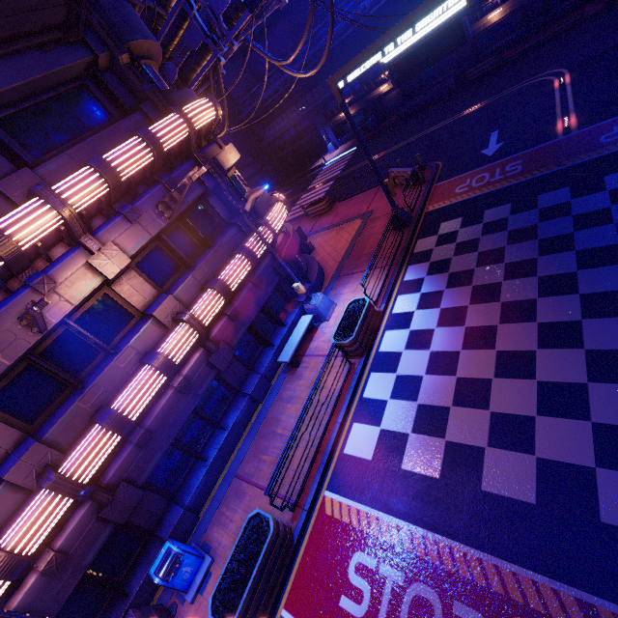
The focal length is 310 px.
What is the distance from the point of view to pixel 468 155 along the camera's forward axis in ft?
56.9

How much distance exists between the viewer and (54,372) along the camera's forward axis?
26.6ft

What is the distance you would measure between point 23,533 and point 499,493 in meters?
10.1

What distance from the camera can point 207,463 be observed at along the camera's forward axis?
10.8 m

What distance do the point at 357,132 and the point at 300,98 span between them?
94.3ft

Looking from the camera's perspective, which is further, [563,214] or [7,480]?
[563,214]

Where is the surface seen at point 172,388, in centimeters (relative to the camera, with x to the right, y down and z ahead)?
(-446, 260, 1008)

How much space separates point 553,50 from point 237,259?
1036 inches

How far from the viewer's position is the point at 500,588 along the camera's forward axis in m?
5.41

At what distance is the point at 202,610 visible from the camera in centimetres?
798

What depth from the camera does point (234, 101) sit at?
40562mm

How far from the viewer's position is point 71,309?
8352mm

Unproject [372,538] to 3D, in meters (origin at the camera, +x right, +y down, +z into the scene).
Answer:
(1.45, 5.25, 7.07)

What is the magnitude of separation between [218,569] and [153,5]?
22559 millimetres

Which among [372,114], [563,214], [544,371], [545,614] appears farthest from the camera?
[372,114]

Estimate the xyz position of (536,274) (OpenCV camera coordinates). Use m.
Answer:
(6.93, -1.04, 9.41)

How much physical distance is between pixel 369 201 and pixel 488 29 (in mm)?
20957

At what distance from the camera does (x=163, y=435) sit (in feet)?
31.9

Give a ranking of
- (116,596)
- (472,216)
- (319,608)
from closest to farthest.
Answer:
(319,608), (116,596), (472,216)

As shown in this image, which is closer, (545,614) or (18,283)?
(545,614)

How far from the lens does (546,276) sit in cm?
918

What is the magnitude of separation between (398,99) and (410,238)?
2656 cm

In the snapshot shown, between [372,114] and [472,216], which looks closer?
[472,216]
